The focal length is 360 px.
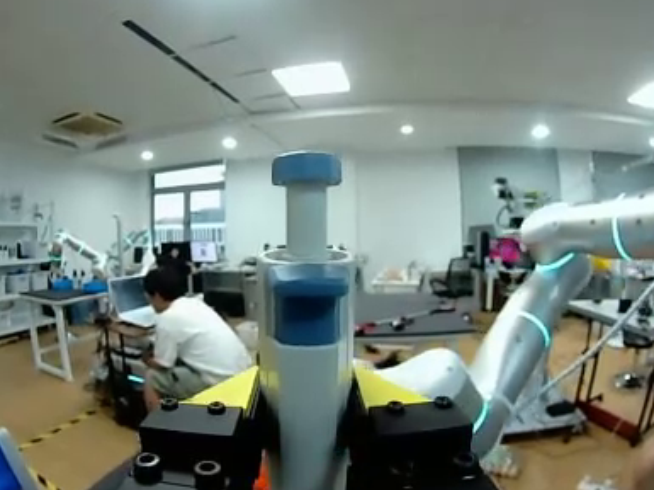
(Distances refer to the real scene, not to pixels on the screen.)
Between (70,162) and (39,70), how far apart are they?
2.721m

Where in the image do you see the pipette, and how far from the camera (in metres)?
(303, 322), 0.079 metres

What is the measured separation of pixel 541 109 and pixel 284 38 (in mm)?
2929

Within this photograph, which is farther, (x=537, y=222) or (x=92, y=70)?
(x=92, y=70)

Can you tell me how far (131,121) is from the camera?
358.3 centimetres

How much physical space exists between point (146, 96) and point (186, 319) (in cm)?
245.9

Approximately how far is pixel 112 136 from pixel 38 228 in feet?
5.360

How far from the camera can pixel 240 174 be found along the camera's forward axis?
5.424m

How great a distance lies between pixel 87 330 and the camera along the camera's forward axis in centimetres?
379.0

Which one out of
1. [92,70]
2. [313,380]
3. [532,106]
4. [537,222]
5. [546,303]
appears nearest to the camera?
[313,380]

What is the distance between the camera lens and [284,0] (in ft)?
5.973

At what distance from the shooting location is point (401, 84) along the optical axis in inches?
125.04

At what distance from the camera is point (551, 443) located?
1.618m

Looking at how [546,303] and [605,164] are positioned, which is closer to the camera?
[546,303]

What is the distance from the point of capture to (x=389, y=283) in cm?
357.3

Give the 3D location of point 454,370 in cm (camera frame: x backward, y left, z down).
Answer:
(-39.3, -15.2, 14.8)

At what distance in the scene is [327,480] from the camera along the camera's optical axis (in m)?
0.081

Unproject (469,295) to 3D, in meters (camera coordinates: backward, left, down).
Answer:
(-4.658, -1.959, 0.691)
